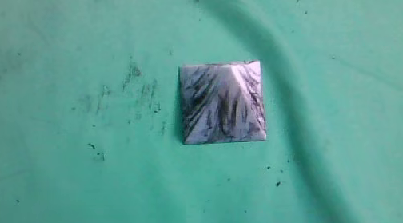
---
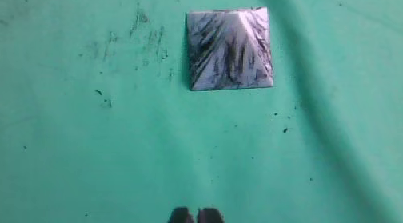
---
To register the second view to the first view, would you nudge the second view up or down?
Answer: down
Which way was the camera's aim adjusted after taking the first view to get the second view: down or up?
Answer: down
